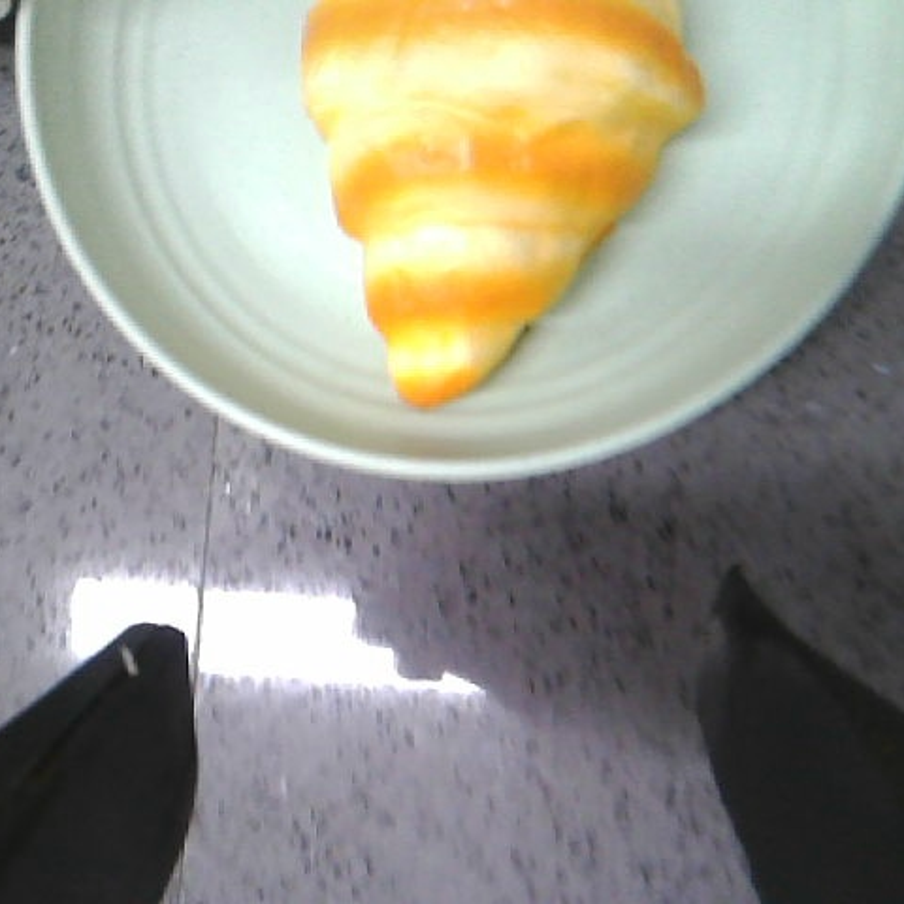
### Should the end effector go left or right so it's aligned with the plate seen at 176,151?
Left

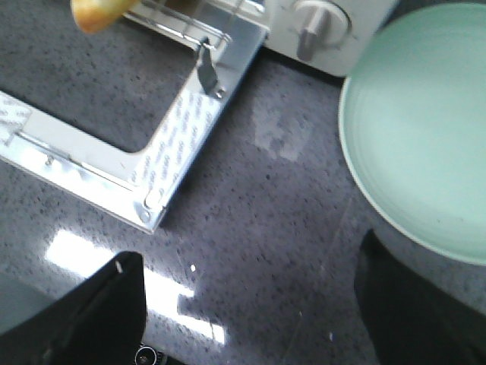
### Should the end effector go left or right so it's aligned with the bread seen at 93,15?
Left

